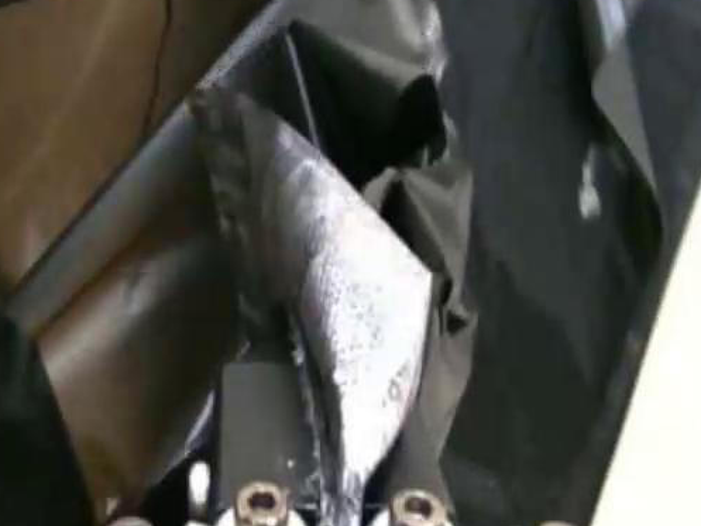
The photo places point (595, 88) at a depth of 29.8 centimetres.
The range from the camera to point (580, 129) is 30.5 centimetres.
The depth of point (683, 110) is 31.1 centimetres.
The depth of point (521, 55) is 30.4 centimetres.
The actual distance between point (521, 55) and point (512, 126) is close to 2.2 centimetres.
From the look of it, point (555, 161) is 30.5 centimetres from the camera.
